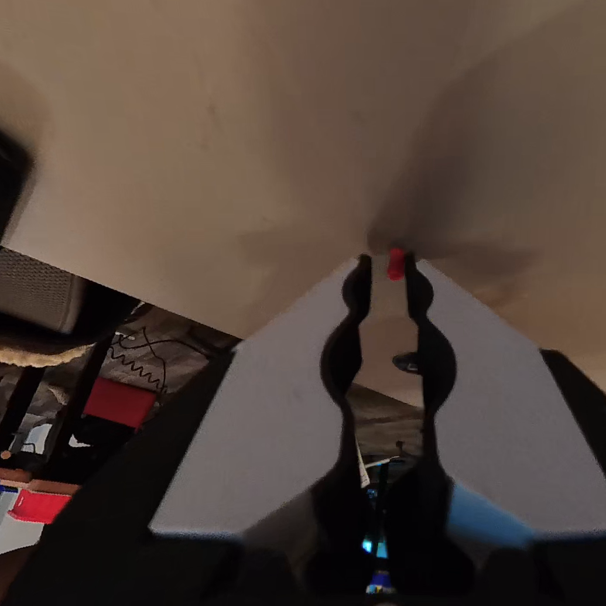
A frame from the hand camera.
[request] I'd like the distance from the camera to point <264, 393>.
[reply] 88mm
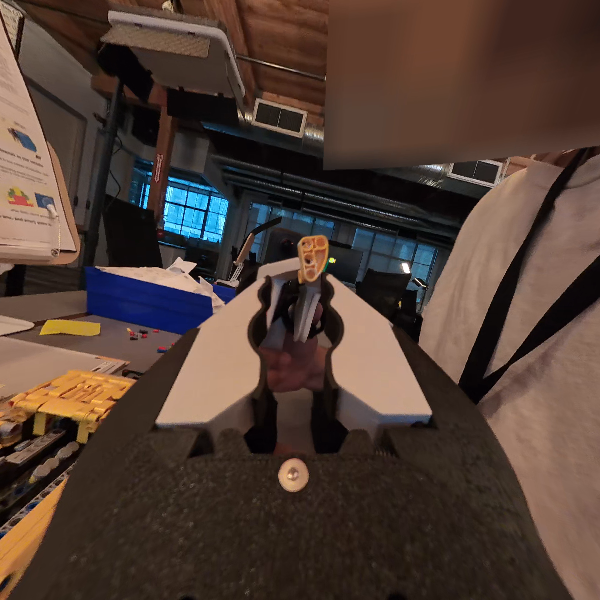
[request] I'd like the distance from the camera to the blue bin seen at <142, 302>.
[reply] 550mm
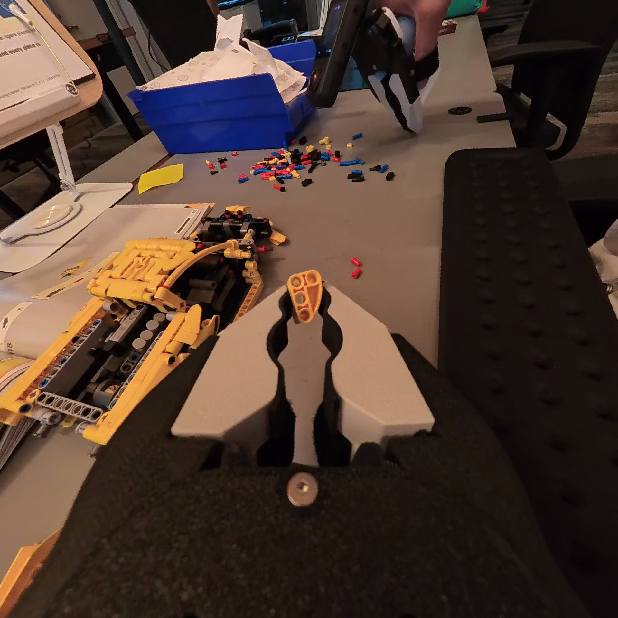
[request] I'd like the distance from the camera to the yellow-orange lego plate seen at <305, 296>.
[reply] 118mm
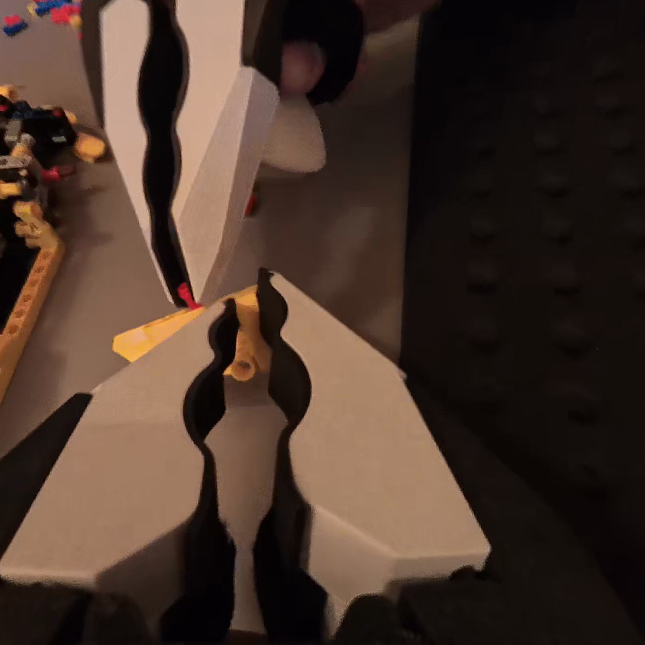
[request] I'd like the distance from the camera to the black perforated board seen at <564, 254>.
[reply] 182mm
